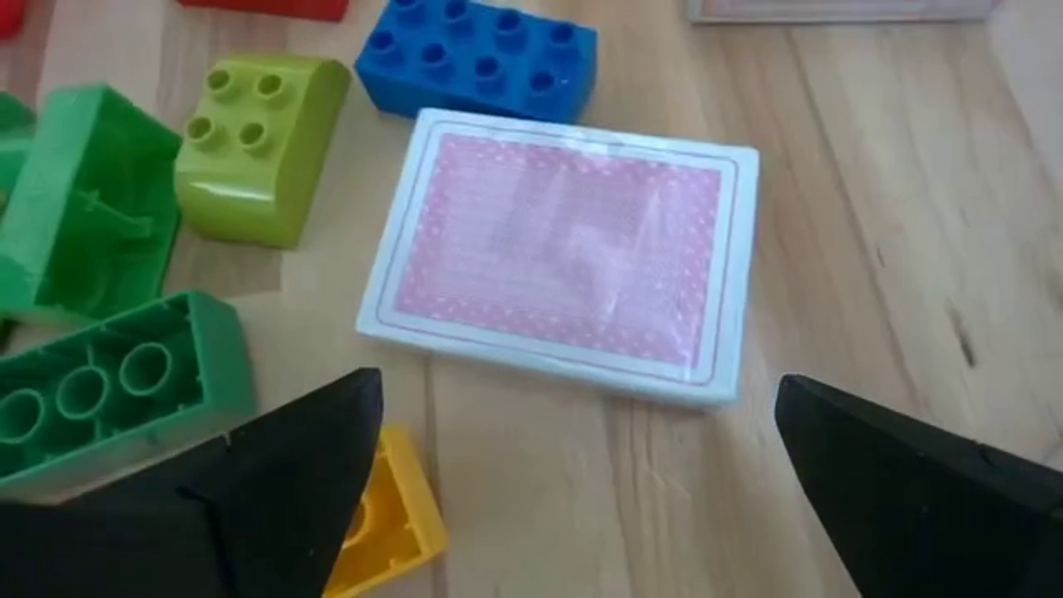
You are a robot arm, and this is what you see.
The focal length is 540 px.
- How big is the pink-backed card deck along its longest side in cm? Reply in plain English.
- Roughly 9.1 centimetres.
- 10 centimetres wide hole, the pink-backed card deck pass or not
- Yes
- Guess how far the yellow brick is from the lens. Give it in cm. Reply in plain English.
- Around 11.9 centimetres.
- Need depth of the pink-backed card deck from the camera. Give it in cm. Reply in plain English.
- Roughly 13.1 centimetres from the viewpoint.
